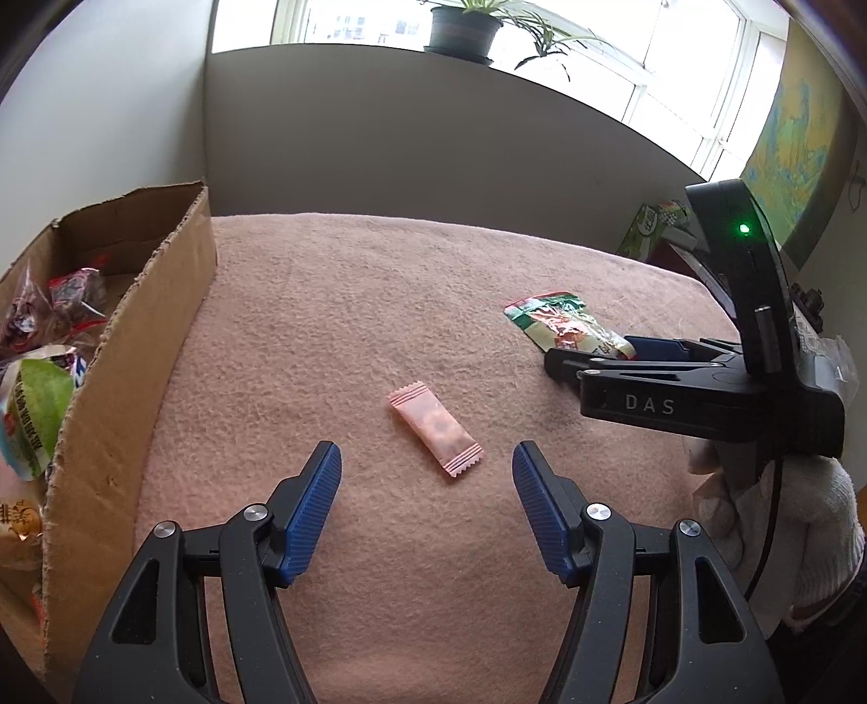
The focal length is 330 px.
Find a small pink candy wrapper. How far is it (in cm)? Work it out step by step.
Position in the image: (435, 429)
Opposite edges: (402, 387), (469, 467)
Size in pixels = sqrt((469 - 402)**2 + (467 - 387)**2) = 104 px
Real size ~ 4.9 cm
Depth = focal length * real size / size in pixels = 330 * 4.9 / 104 = 15.5 cm
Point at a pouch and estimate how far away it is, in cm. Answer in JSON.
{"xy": [564, 325], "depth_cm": 21.2}
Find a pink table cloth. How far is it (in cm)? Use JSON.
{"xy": [380, 304], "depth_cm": 19.8}
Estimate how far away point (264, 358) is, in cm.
15.4
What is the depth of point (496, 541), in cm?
11.8
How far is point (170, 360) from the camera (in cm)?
13.0
